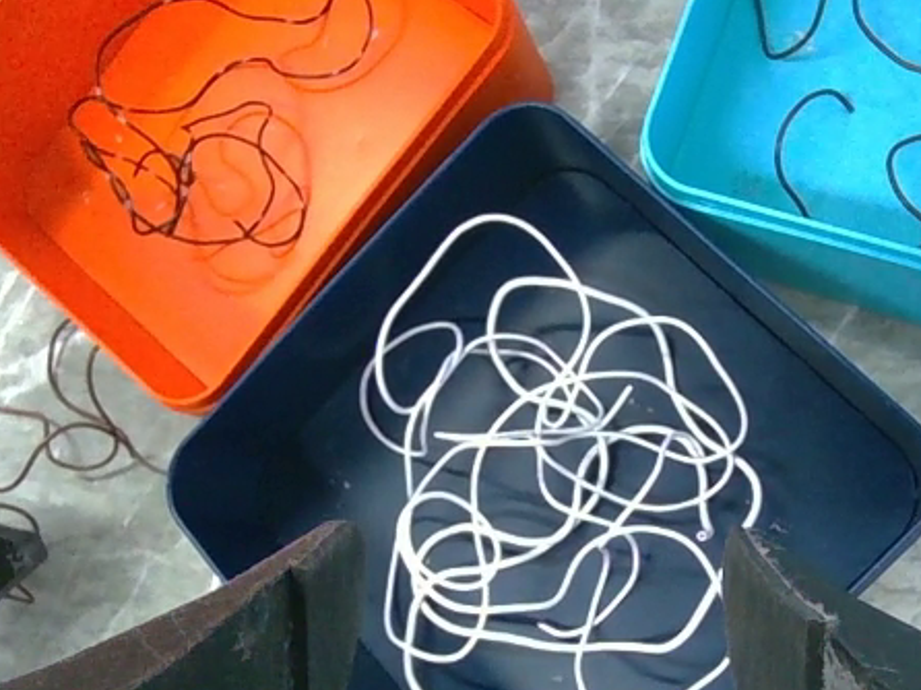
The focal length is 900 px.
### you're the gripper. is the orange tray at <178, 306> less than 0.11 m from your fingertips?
No.

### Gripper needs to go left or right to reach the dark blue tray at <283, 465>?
left

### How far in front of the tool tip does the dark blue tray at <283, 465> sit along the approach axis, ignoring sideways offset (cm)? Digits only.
13.0

